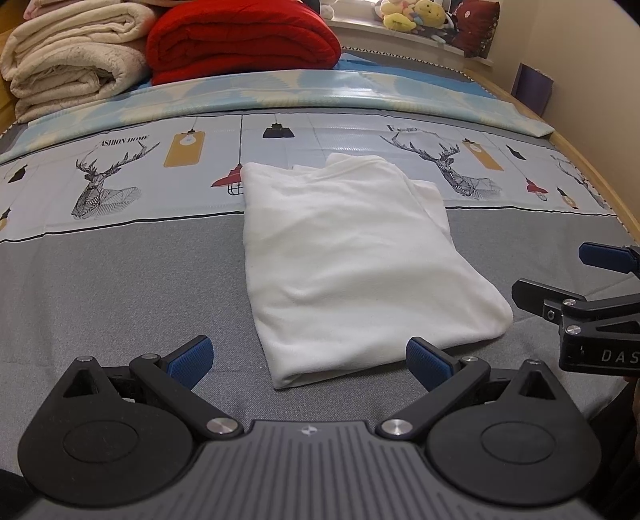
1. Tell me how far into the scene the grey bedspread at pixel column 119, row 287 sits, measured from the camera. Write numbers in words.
twenty-seven centimetres
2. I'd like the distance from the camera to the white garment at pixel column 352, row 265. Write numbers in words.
twenty-seven centimetres
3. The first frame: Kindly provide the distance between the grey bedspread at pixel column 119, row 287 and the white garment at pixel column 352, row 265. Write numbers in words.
twenty-five centimetres
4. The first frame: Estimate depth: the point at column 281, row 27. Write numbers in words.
sixty-one centimetres
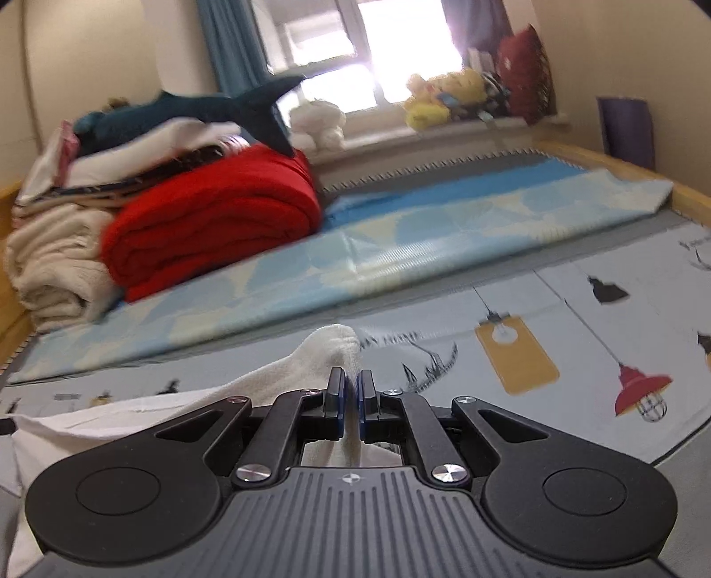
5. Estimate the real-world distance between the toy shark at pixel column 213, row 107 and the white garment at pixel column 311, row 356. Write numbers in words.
eighty-seven centimetres
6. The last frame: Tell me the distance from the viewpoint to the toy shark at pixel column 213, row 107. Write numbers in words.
seventy-three centimetres
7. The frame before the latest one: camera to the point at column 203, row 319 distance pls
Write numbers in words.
twenty-seven centimetres
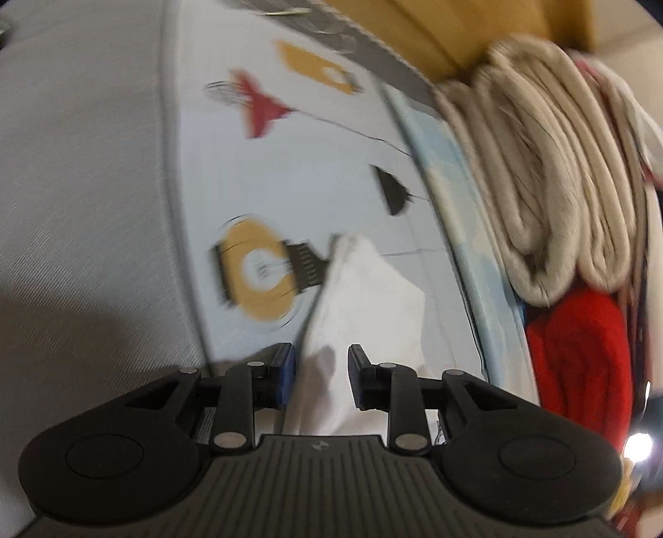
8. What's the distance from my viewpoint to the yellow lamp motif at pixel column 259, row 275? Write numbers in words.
eighteen centimetres
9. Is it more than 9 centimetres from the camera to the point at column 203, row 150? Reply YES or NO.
YES
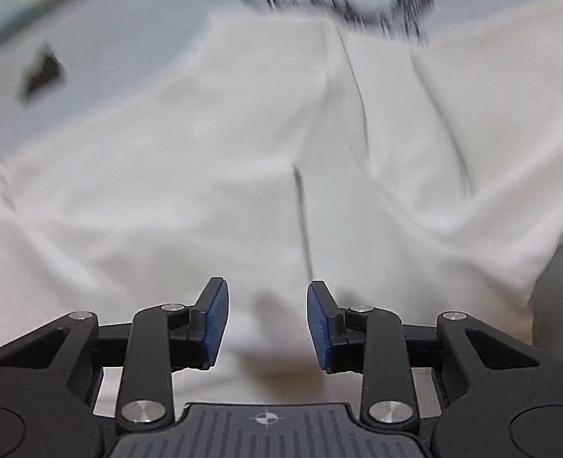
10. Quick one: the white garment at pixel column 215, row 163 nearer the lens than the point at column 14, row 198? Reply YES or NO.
YES
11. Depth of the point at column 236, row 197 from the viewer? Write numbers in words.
twenty-three centimetres
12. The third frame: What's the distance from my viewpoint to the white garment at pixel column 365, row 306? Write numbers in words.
twenty-two centimetres
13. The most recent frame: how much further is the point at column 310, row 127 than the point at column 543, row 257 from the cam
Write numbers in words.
eight centimetres
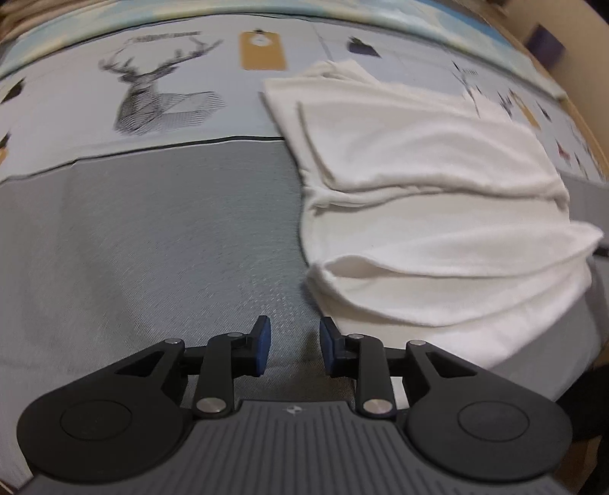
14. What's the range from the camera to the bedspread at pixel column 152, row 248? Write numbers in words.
twenty centimetres
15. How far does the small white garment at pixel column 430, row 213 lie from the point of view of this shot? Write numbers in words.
twenty-five centimetres
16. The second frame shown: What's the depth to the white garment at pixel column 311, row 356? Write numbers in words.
fifteen centimetres
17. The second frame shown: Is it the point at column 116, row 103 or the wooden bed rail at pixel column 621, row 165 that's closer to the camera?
the wooden bed rail at pixel column 621, row 165
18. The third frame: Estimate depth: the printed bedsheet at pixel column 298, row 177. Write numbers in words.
twenty-three centimetres
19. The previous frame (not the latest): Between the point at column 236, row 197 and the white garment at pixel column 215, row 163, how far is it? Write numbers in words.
three centimetres
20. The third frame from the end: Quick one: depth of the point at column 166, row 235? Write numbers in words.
fifteen centimetres
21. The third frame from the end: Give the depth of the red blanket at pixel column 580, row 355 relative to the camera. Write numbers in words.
forty-seven centimetres
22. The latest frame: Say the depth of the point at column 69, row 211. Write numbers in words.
nineteen centimetres
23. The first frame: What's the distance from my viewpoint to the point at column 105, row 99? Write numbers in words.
sixty centimetres
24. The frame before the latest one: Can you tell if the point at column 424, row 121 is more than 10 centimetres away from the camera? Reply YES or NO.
YES
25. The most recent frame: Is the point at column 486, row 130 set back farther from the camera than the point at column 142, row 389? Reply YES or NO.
YES
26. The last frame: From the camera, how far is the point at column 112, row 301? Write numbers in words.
eighteen centimetres
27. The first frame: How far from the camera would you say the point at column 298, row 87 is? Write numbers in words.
sixty-six centimetres
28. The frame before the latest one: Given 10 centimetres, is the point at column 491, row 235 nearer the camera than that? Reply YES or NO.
NO
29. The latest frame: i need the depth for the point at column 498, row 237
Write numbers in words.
twenty-four centimetres
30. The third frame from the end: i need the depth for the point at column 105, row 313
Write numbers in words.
twelve centimetres
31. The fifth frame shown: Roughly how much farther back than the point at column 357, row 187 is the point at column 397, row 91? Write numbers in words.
six centimetres
